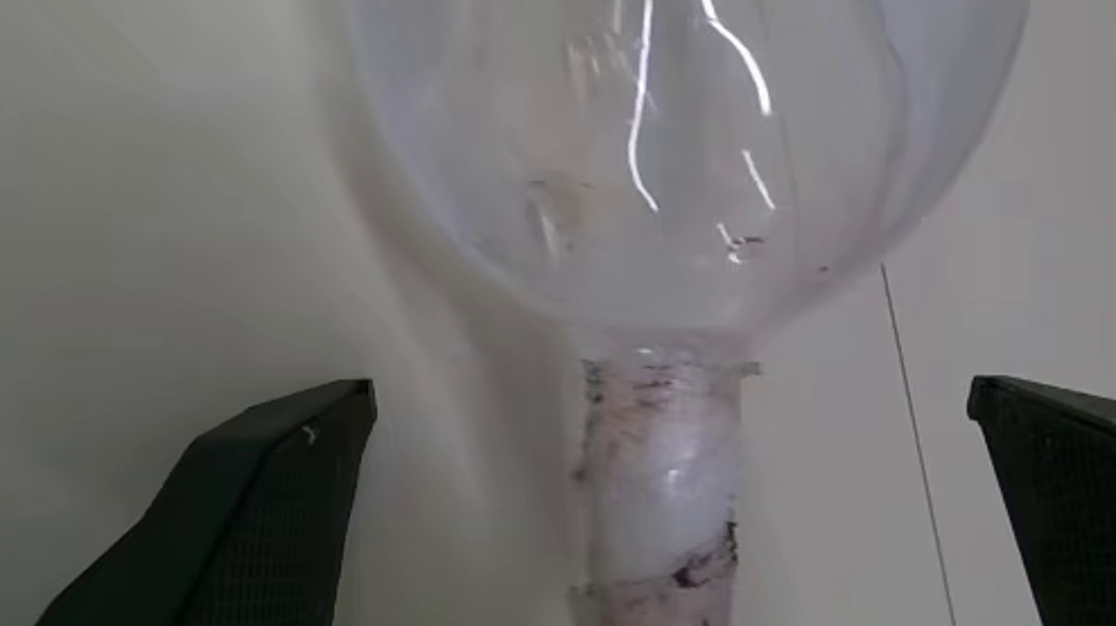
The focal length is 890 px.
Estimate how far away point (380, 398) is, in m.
0.105
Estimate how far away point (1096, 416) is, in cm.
7.9
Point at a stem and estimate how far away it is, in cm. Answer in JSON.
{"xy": [665, 410], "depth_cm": 8.6}
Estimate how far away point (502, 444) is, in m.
0.115
